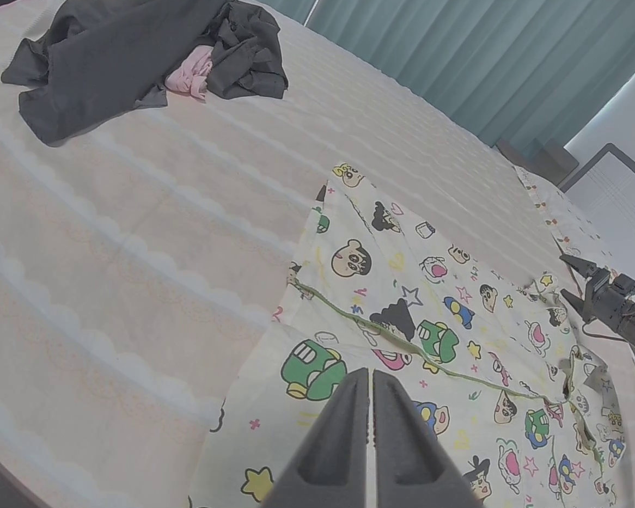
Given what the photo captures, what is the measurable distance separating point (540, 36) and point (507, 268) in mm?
1442

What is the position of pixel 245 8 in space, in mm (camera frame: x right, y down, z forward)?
(-139, -404, 373)

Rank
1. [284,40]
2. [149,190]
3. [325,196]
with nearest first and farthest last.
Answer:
1. [149,190]
2. [325,196]
3. [284,40]

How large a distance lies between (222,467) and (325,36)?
163.9 cm

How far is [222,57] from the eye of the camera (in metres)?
0.38

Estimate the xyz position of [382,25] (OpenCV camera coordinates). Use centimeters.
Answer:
(28.0, -113.4, 111.1)

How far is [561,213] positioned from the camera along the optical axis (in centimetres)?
75.1

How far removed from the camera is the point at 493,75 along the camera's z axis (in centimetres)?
112.9

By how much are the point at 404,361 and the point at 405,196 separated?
285 millimetres

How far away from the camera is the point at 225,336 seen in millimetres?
202

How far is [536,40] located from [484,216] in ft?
4.28

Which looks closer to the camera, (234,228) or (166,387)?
(166,387)

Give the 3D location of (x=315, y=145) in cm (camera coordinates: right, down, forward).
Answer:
(-0.7, -16.4, 41.2)

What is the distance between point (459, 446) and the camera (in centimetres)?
20.5

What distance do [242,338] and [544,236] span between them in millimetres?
888

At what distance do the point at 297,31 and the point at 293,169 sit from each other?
2.827ft

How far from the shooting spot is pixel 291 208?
1.017ft

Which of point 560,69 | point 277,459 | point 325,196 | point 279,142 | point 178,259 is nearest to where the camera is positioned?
point 277,459

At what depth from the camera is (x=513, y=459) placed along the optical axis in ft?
0.69

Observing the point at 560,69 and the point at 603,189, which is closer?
the point at 603,189

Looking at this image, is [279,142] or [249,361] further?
[279,142]

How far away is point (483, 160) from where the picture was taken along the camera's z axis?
88.5 centimetres

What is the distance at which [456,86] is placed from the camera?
1234 millimetres
